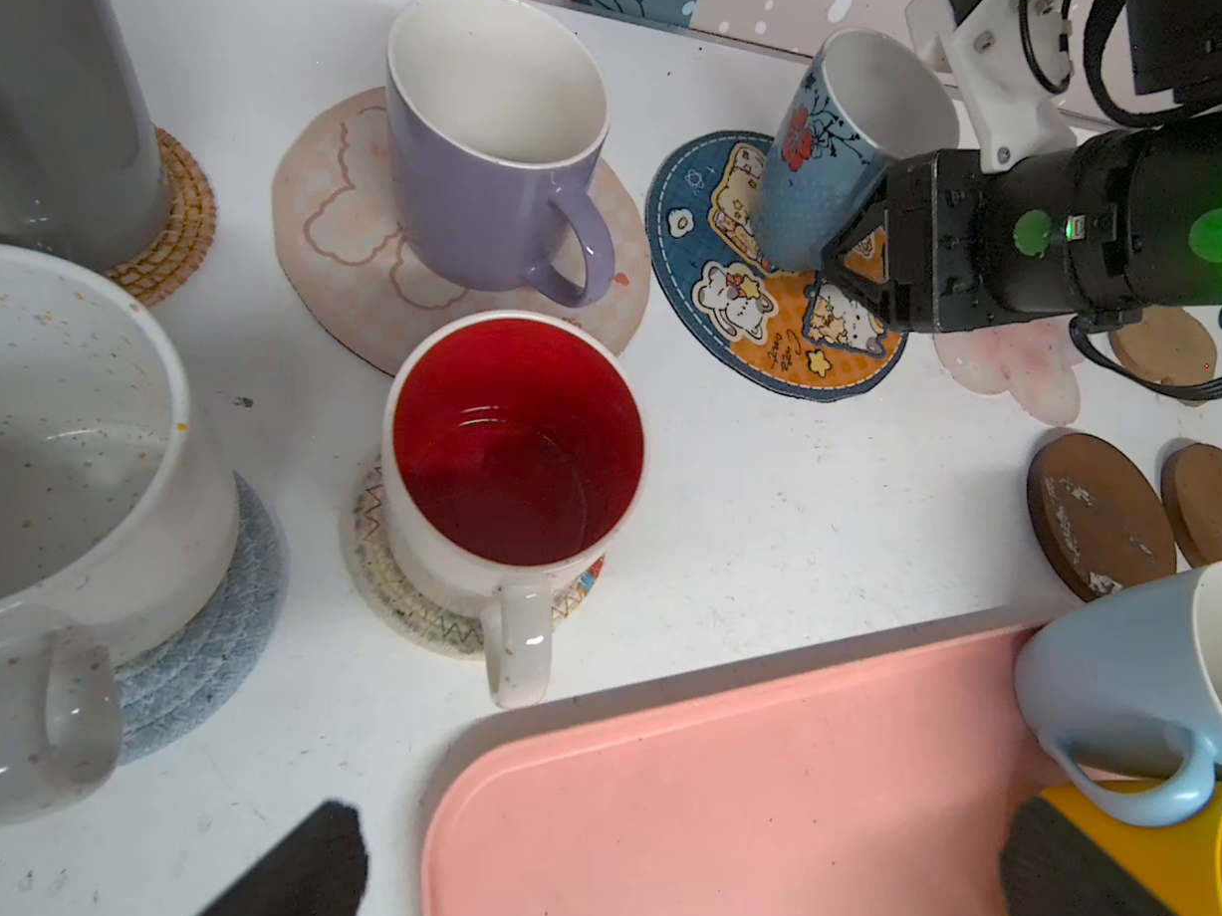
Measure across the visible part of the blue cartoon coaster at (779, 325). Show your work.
Real size ≈ 17.0 cm
Edge pixels: (673, 153), (840, 398)
Apparent size = √((840 − 673)² + (398 − 153)²) = 297 px
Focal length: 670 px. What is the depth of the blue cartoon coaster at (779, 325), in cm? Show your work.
Depth = focal length × real size / apparent size = 670 × 17.0 / 297 = 38.4 cm
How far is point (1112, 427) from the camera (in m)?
0.470
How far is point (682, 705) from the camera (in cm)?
27.1
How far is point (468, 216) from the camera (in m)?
0.271
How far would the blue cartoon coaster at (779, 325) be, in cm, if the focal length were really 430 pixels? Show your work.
Depth = focal length × real size / apparent size = 430 × 17.0 / 297 = 24.6 cm
